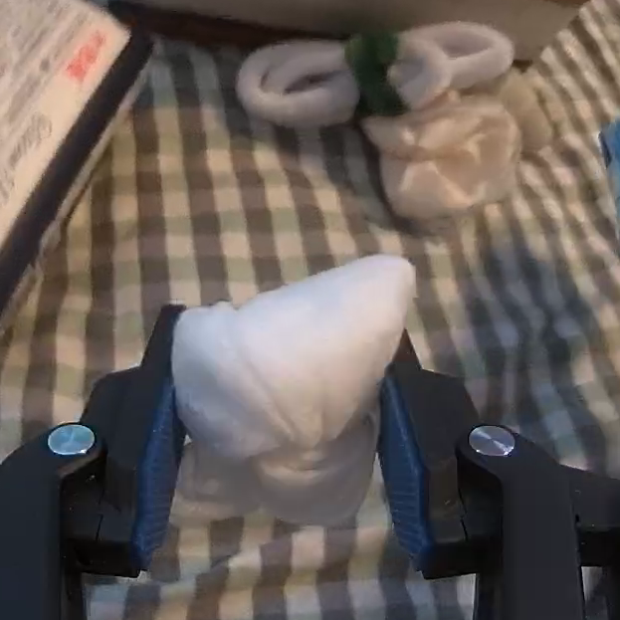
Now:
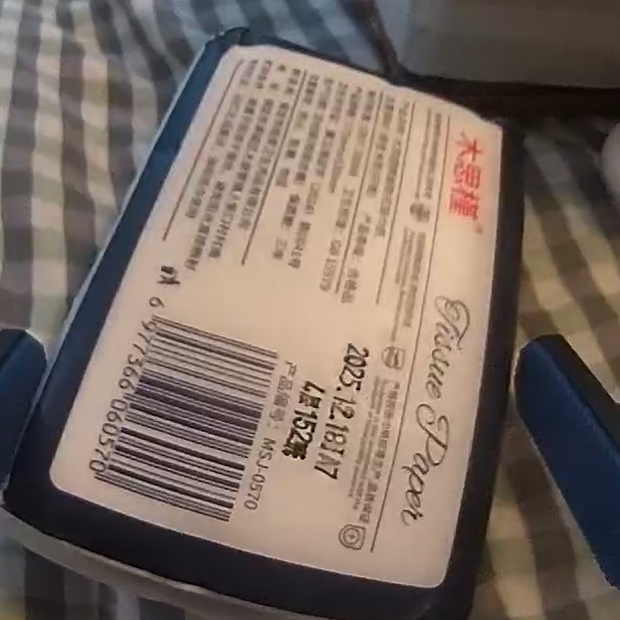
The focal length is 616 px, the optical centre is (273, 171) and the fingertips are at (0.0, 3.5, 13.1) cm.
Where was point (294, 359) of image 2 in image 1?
out of view
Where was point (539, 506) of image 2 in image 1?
[103, 297]
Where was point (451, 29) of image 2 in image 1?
out of view
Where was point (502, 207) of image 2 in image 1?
[105, 78]
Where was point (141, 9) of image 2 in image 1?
out of view
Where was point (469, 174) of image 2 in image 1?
[88, 53]
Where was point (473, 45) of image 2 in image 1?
out of view
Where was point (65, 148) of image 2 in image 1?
out of view
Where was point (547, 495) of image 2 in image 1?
[110, 292]
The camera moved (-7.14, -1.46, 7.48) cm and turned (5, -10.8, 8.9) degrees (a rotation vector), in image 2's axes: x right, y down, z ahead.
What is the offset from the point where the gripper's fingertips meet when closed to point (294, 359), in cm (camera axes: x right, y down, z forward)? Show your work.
Same point in image 1: out of view, so can't triangulate
Depth: about 9.7 cm
Right of the camera = (x - centre x) * depth / focal length = (294 - 273) * 9.7 / 616 = 0.3 cm
Down from the camera = (y - centre y) * depth / focal length = (359 - 171) * 9.7 / 616 = 3.0 cm
Offset = (right, down, depth) - fingertips = (0.3, 3.0, 9.7) - (0.0, 3.5, 13.1) = (0.3, -0.5, -3.4) cm
Would closing now pinch that exact spot? maybe
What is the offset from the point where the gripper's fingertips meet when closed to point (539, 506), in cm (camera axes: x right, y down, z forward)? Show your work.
Same point in image 1: (103, 297)
Lens distortion: too large to triangulate
Depth: about 11.6 cm
Right of the camera: about 6.1 cm
Down from the camera: about 7.6 cm
Offset = (right, down, depth) - fingertips = (6.1, 7.6, 11.6) - (0.0, 3.5, 13.1) = (6.1, 4.1, -1.5) cm
Would closing now pinch that exact spot? no
